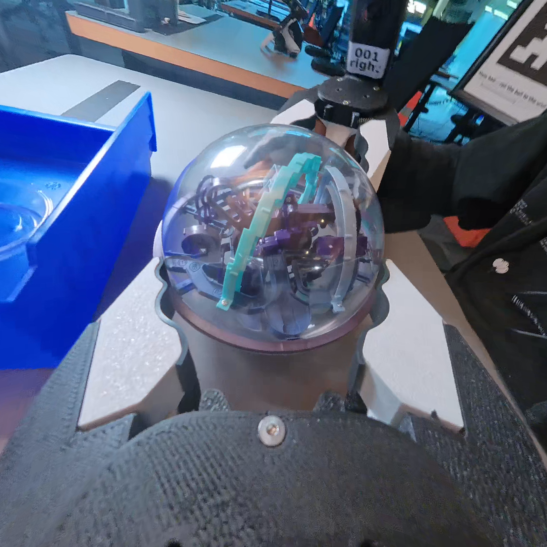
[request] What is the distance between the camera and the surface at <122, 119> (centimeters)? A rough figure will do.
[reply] 40 centimeters
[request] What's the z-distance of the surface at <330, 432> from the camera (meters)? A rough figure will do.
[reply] 0.05 meters
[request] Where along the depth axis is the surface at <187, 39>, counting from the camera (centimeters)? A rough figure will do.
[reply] 63 centimeters
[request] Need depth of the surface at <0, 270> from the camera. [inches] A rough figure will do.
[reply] 8 inches
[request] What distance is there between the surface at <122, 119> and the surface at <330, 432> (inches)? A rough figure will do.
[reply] 21 inches
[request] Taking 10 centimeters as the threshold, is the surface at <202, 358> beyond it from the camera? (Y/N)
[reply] Y
